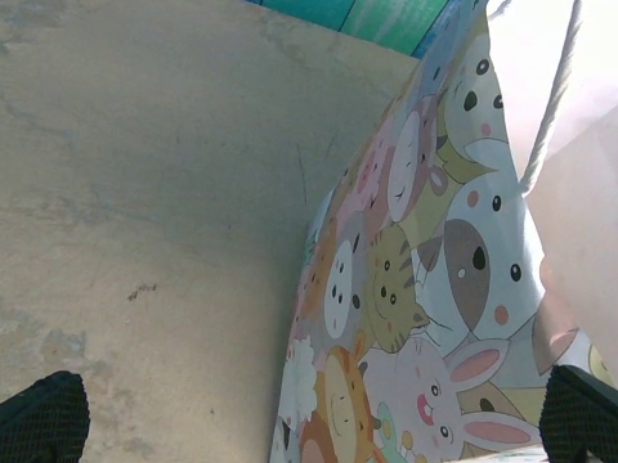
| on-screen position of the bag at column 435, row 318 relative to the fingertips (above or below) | above |
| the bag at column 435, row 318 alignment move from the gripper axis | right 39 millimetres, down 29 millimetres |
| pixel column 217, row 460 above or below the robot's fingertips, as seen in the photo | below |
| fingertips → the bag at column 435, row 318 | 78 millimetres |
